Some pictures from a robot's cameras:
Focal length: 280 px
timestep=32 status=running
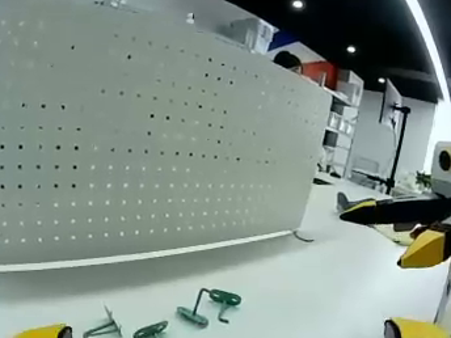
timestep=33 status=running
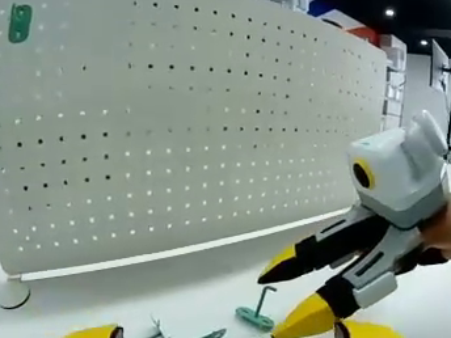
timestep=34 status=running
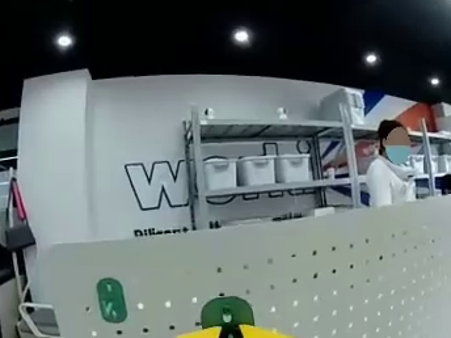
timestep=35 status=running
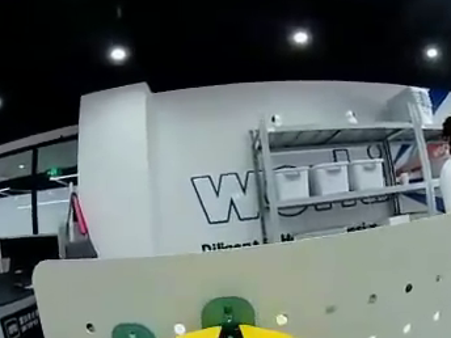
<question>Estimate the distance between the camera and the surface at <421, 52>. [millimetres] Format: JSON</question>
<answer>{"value_mm": 2586}</answer>
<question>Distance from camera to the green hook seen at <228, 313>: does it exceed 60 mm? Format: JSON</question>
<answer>{"value": true}</answer>
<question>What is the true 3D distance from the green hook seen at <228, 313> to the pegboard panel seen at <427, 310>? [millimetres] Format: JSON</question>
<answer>{"value_mm": 124}</answer>
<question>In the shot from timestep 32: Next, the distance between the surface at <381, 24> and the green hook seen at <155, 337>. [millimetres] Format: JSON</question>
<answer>{"value_mm": 4245}</answer>
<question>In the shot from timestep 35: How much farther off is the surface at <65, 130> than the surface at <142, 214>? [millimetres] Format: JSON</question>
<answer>{"value_mm": 891}</answer>
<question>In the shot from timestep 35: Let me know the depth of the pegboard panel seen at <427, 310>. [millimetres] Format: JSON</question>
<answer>{"value_mm": 119}</answer>
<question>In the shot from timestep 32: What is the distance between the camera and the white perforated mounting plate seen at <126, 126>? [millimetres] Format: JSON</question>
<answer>{"value_mm": 362}</answer>
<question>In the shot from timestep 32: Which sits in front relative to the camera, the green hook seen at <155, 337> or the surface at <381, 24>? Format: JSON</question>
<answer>{"value": "green hook seen at <155, 337>"}</answer>
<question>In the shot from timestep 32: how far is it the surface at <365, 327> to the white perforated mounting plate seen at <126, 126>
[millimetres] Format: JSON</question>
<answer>{"value_mm": 460}</answer>
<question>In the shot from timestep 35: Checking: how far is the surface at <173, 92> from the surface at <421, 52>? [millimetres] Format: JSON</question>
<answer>{"value_mm": 3049}</answer>
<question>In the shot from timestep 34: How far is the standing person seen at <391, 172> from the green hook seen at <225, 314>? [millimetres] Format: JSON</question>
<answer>{"value_mm": 1759}</answer>
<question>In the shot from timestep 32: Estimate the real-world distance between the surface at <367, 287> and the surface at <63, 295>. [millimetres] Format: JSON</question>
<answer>{"value_mm": 527}</answer>
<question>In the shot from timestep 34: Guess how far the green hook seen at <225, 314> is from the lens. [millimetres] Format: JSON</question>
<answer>{"value_mm": 114}</answer>
